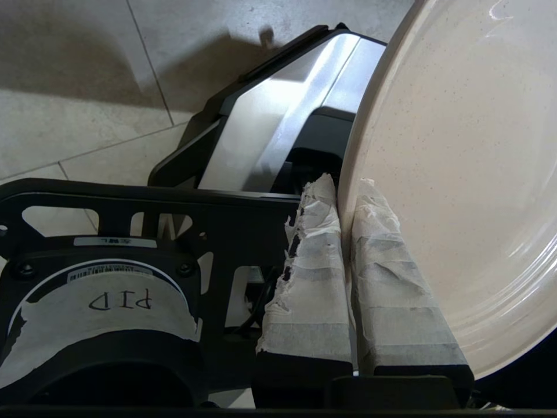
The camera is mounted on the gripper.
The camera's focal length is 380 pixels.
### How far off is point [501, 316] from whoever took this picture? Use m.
0.194 m.

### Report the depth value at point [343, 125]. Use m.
0.486 m.

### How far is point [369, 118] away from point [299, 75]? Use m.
0.346 m.

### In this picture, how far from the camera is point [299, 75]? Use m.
0.442 m.

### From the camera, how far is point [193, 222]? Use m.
0.223 m.

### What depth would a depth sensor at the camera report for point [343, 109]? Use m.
0.476 m.

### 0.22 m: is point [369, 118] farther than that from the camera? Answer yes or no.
No.

